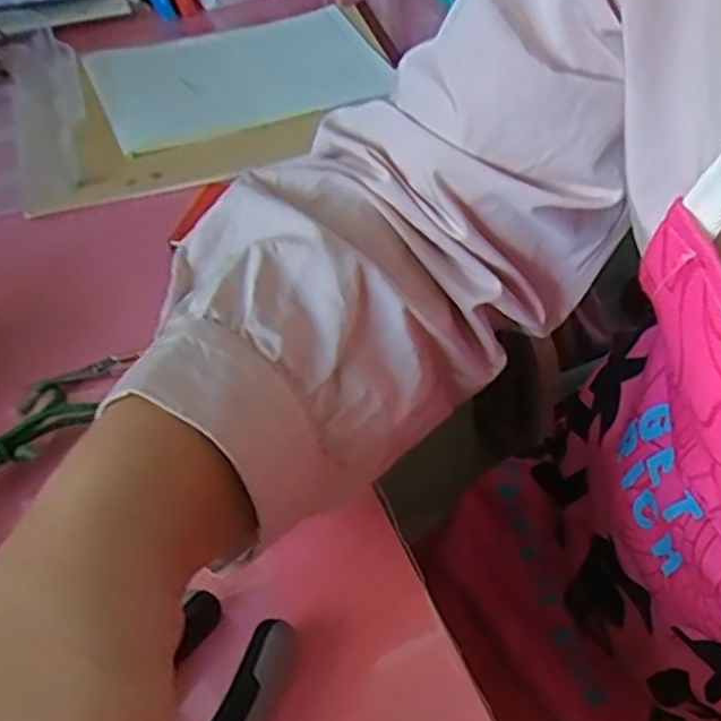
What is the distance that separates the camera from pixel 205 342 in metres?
0.236

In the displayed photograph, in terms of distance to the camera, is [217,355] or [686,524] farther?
[686,524]

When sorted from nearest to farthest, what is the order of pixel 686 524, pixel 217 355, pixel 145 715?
pixel 145 715
pixel 217 355
pixel 686 524

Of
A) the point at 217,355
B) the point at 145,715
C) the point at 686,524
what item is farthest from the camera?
the point at 686,524

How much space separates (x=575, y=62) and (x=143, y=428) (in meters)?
0.173

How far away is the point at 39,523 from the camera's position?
0.185 m

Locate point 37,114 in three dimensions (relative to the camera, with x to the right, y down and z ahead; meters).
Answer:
(-0.192, -0.144, 0.561)

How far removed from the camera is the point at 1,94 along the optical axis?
1.977ft

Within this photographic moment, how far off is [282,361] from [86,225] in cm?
31.0

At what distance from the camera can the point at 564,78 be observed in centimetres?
24.3

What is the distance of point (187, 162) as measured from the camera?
527mm

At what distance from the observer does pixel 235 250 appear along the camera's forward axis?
0.269 metres

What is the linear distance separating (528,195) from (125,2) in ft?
1.653

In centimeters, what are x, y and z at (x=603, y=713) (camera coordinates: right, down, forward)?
(16.1, 23.7, 44.9)

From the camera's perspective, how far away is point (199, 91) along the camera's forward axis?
0.594 meters

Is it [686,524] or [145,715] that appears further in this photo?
[686,524]

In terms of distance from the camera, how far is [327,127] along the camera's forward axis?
1.039 ft

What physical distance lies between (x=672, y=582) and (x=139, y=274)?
0.382 meters

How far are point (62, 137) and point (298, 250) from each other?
0.335 meters

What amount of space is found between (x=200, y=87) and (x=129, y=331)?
0.588ft

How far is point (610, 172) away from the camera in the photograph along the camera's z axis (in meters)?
0.263

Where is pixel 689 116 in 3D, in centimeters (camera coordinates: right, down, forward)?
(9.9, -7.2, 22.4)
